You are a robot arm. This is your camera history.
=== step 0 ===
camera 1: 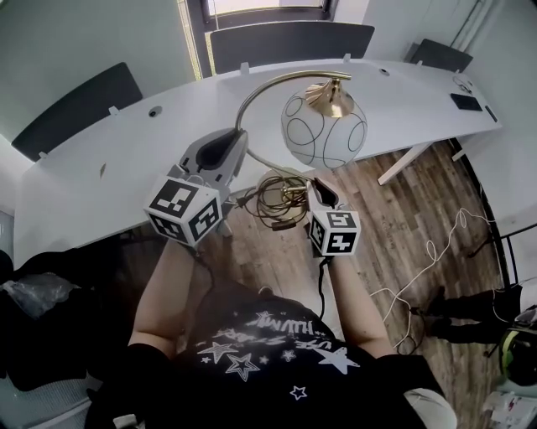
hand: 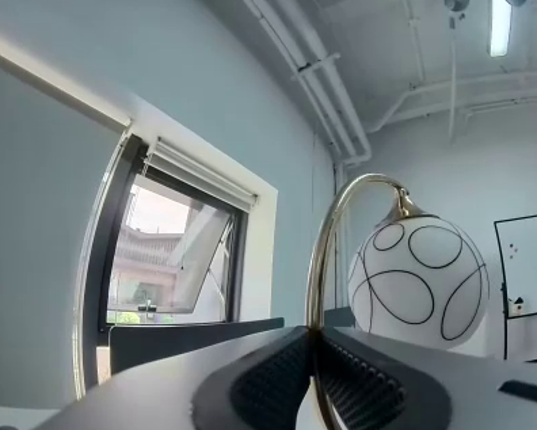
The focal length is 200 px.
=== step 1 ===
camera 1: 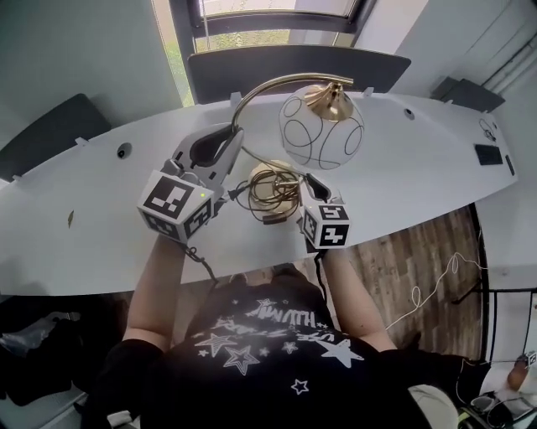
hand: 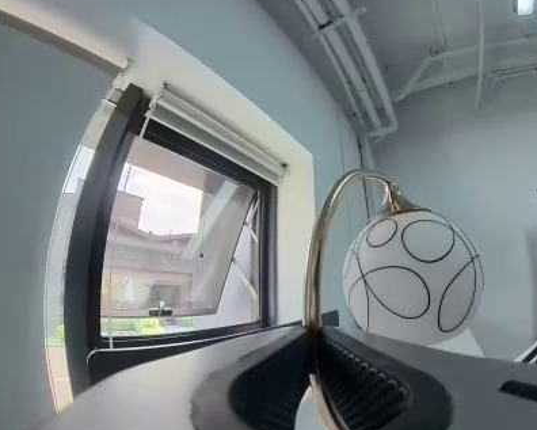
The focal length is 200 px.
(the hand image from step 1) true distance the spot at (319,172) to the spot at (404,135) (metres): 1.7
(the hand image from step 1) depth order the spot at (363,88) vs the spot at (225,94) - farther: spot at (363,88)
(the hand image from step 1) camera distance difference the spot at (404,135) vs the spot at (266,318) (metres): 1.0
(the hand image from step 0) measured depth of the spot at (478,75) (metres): 1.4
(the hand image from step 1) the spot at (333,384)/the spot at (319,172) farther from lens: spot at (319,172)
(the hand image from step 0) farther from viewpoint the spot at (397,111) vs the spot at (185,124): spot at (397,111)
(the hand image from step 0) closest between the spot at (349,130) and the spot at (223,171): spot at (223,171)
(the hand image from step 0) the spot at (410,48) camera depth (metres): 1.6
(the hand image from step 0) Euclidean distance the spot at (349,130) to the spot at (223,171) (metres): 1.6
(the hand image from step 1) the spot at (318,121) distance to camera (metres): 1.2
